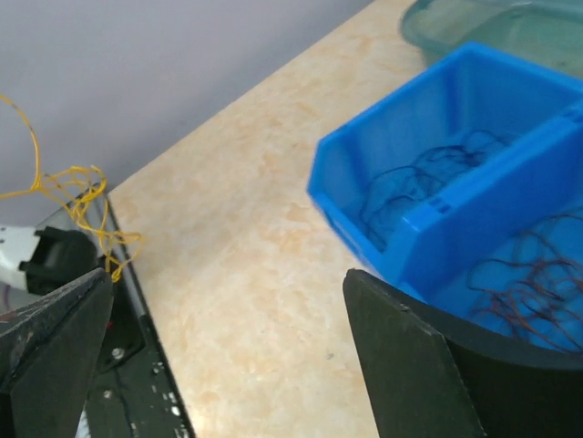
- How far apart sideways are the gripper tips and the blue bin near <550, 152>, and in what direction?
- right by 27 cm
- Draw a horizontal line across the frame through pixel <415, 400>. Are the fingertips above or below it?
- above
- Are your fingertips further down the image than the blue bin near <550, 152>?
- yes
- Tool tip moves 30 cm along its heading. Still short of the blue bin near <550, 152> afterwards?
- no
